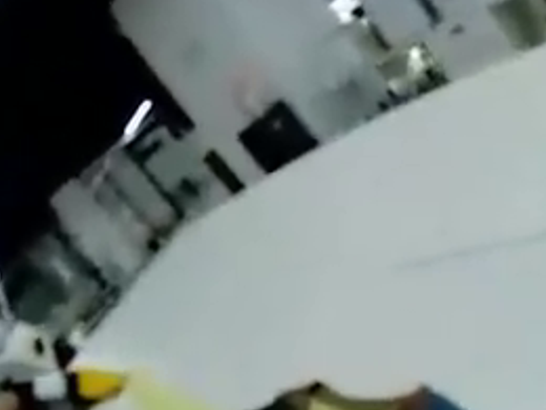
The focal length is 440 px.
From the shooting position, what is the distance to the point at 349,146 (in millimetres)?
1049

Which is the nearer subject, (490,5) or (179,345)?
(179,345)

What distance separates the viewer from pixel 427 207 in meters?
0.506

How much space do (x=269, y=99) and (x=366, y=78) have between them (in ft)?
2.125

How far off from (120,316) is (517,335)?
54.62 inches

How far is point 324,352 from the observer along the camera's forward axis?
0.414 m

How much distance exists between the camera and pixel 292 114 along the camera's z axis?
110.05 inches

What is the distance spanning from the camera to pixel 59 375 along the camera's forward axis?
36.1 cm

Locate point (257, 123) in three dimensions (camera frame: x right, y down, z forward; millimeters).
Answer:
(-112, -515, 2777)

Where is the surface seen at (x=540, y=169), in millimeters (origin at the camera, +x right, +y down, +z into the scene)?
(272, -42, 393)

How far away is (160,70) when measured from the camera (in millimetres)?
3270

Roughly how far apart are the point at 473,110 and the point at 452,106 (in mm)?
99

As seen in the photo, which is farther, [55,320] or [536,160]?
[55,320]

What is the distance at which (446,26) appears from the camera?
2.008m

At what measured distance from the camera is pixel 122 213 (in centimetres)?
619.2

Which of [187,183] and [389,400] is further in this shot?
[187,183]

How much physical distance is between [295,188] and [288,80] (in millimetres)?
1879

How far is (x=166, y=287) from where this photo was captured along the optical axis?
1213 mm

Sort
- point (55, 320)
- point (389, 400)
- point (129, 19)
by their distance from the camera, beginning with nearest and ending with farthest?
point (389, 400), point (129, 19), point (55, 320)

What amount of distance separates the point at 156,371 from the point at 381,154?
573 mm

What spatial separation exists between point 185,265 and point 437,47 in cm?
169.7

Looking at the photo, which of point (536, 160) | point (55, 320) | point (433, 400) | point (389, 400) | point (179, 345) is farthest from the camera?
point (55, 320)

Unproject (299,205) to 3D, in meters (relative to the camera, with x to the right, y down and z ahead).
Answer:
(0.055, 0.000, 0.918)
